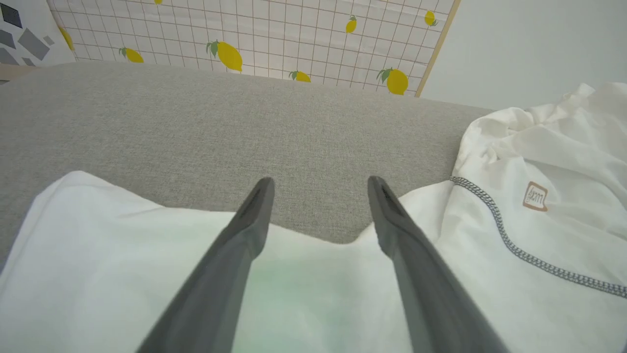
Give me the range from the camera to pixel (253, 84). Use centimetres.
The estimated depth of pixel (253, 84) from the camera is 32.9 cm.
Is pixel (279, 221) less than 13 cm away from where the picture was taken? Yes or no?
No.
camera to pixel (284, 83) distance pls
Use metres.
Pixel (284, 83) is at a depth of 0.349 m.
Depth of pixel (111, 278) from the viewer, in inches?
From where the picture was taken, pixel (111, 278) is about 4.9 in away.
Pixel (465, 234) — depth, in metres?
The range from the camera to pixel (465, 234) is 0.165 m.
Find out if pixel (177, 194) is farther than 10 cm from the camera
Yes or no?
Yes.
